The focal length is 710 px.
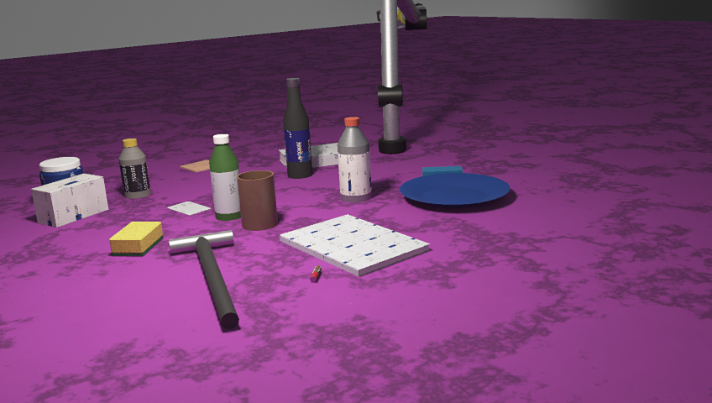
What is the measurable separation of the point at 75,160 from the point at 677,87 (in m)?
2.098

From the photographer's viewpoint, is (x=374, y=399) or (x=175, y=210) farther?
(x=175, y=210)

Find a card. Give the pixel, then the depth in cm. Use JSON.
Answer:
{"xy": [189, 208], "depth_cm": 150.4}

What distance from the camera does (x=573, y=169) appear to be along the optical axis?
1.644 meters

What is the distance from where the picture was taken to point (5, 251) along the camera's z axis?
51.73 inches

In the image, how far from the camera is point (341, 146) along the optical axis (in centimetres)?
146.2

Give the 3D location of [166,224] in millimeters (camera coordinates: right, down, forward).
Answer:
(-375, 46, 1414)

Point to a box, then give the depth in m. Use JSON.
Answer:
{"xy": [70, 200], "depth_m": 1.447}

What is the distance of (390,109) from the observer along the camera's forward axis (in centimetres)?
184.5

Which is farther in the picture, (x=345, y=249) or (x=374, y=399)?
(x=345, y=249)

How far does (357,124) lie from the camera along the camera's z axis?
4.791 feet

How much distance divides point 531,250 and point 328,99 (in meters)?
1.686

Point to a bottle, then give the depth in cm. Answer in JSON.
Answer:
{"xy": [224, 180], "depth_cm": 139.1}

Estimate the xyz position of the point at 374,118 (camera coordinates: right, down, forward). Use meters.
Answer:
(0.062, -0.271, 2.340)

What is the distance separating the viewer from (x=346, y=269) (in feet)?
3.753

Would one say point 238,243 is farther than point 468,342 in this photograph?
Yes

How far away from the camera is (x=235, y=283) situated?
112.1 centimetres

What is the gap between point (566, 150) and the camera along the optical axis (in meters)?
1.811

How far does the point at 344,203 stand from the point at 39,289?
60.8 centimetres

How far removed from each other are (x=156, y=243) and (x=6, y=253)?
27.5 cm
